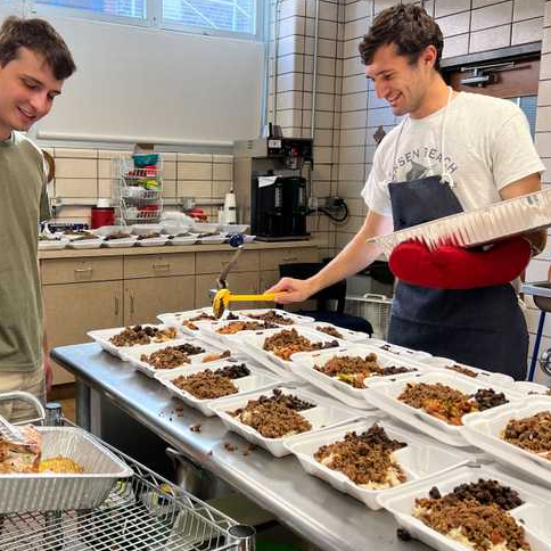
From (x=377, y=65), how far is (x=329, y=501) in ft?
4.13

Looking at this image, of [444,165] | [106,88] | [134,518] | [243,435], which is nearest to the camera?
[134,518]

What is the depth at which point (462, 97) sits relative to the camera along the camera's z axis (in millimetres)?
1932

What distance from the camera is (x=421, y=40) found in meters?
1.83

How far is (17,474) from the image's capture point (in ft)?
3.29

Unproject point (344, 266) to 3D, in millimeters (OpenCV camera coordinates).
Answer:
(228, -29, 2182)

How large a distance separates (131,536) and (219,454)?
0.30 meters

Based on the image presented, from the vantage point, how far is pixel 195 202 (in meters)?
5.21

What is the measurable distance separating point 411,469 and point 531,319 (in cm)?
284

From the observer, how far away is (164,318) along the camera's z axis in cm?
225

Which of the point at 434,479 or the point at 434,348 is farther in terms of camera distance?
the point at 434,348

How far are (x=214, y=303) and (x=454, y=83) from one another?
320 cm

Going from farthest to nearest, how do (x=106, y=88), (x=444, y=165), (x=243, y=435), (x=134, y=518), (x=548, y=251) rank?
1. (x=106, y=88)
2. (x=548, y=251)
3. (x=444, y=165)
4. (x=243, y=435)
5. (x=134, y=518)

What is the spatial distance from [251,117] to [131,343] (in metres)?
3.89

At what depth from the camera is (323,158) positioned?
18.1 ft

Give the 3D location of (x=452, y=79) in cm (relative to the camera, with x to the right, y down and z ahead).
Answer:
(123, -136, 454)

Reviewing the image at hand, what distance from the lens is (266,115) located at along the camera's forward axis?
219 inches

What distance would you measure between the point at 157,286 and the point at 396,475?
3.39m

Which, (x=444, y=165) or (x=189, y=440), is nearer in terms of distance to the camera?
(x=189, y=440)

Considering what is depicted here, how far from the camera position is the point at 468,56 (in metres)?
4.29

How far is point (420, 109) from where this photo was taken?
1.98m

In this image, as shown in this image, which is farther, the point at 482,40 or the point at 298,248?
the point at 298,248

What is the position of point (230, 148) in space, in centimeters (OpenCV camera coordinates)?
(-37, -106, 546)
